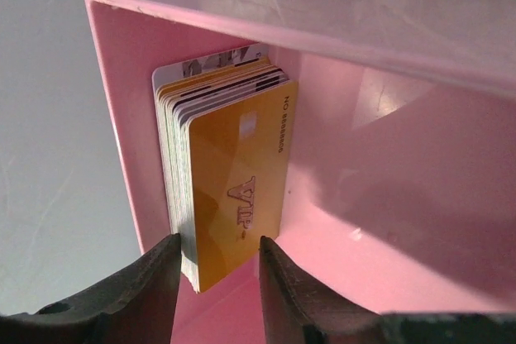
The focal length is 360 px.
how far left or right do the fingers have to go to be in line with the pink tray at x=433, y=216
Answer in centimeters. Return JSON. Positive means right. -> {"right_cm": 7.6}
